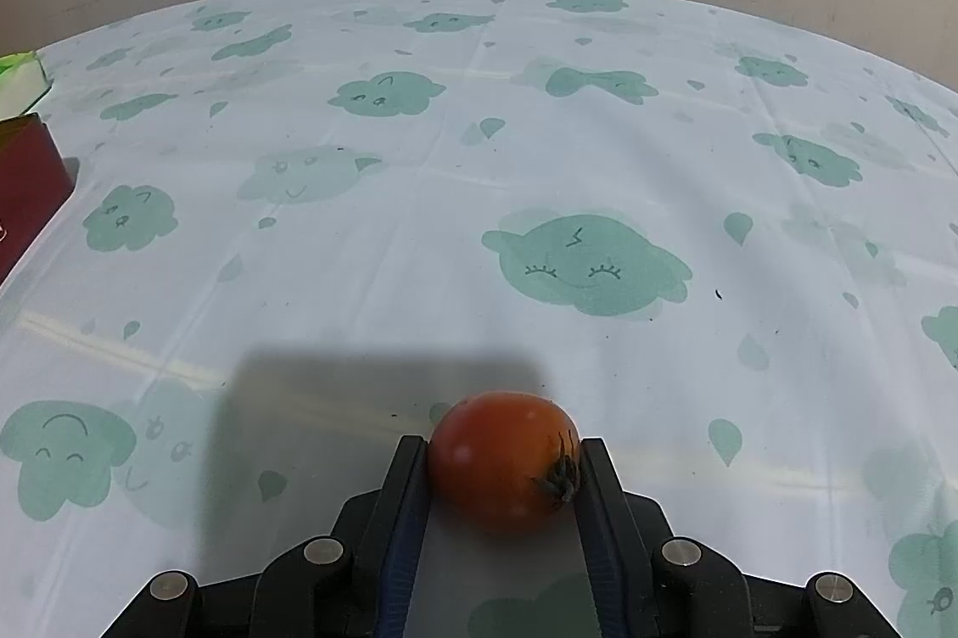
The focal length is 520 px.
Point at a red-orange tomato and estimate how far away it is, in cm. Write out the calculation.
Position in the image: (503, 453)
Edges: (428, 462), (578, 462)
Span in the image = 578 - 428 = 150 px
Actual span: about 3.2 cm
Depth = focal length * actual span / span in the image = 520 * 3.2 / 150 = 11.1 cm
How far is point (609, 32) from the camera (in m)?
0.328
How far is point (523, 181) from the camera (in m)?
0.204
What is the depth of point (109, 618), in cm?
9.2
